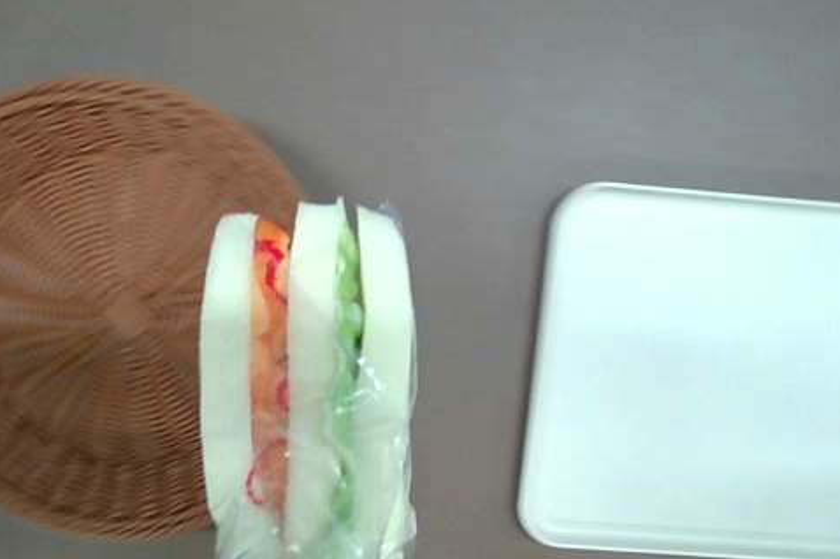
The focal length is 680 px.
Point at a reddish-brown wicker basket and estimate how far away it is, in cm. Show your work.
Pixel: (43, 250)
Edges: (7, 507), (129, 81)
Apparent size = sqrt((129 - 7)^2 + (507 - 81)^2) = 443 px
Actual size: about 28.2 cm
Depth = focal length * actual size / apparent size = 680 * 28.2 / 443 = 43.3 cm
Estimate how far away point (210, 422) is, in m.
0.145
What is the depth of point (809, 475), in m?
0.506
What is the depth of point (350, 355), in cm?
14.7
